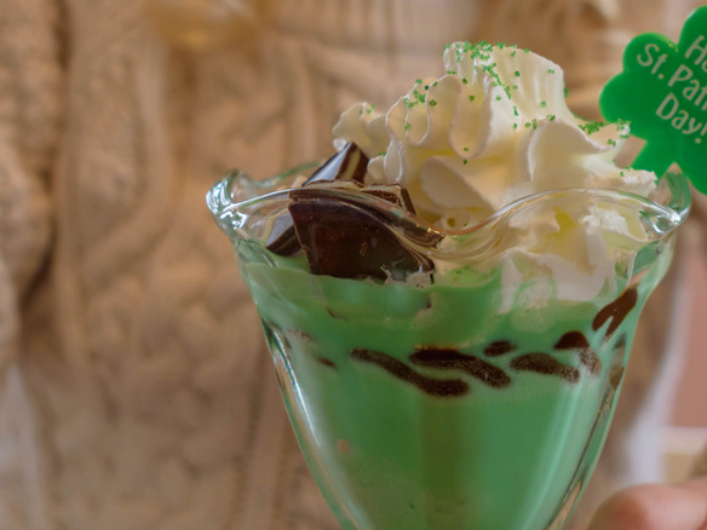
<question>Please work out how wide the whipped cream swirl located at (504,159) is. Roughly is fine. Reply in plain English.</question>
<answer>The width of the whipped cream swirl located at (504,159) is 6 centimetres.</answer>
<question>What's the depth of the wavy glass rim located at (424,232) in this frame? Roughly is fine. Reply in plain English.</question>
<answer>The distance between the lens and the wavy glass rim located at (424,232) is 20 centimetres.</answer>
<question>Give an estimate of the distance between the wavy glass rim located at (424,232) and the whipped cream swirl located at (504,159). Roughly is fine. Reply in plain English.</question>
<answer>The wavy glass rim located at (424,232) and the whipped cream swirl located at (504,159) sit about 3 centimetres from each other.</answer>
